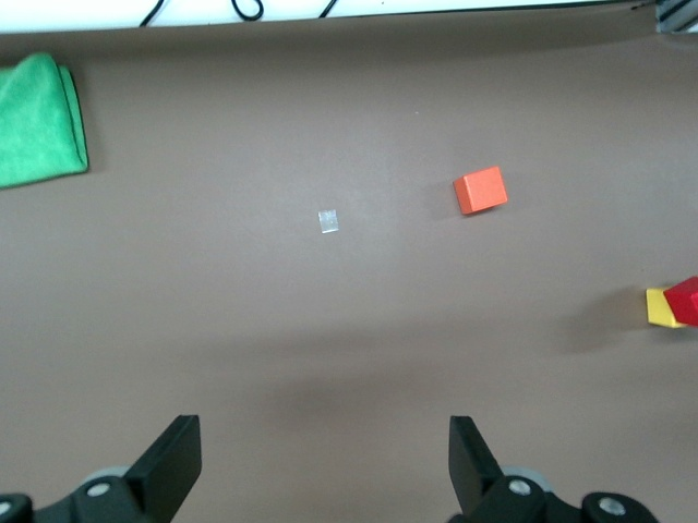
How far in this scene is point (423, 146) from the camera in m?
0.599

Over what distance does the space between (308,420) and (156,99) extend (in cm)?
49.7

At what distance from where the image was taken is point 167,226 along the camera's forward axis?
0.587 m

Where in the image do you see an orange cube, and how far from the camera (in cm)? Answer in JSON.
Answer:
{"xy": [480, 190], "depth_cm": 55.5}

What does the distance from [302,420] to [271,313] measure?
159 mm

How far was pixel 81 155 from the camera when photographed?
57.5cm

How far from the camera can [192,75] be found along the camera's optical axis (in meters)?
0.583

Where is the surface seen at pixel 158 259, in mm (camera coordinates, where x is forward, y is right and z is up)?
(588, -271, 9)

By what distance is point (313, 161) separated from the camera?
59.3cm

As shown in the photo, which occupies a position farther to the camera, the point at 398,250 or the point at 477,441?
the point at 398,250

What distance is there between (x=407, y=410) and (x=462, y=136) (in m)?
0.400

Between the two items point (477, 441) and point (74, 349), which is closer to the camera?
point (477, 441)

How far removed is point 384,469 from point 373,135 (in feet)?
1.569

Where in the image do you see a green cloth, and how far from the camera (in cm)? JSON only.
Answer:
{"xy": [38, 120], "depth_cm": 55.5}

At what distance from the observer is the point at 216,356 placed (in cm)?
59.4

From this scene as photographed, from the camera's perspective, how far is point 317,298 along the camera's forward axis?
0.598m

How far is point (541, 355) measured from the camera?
614 mm

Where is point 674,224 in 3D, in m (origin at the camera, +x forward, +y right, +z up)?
(0.617, 0.475, 0.061)
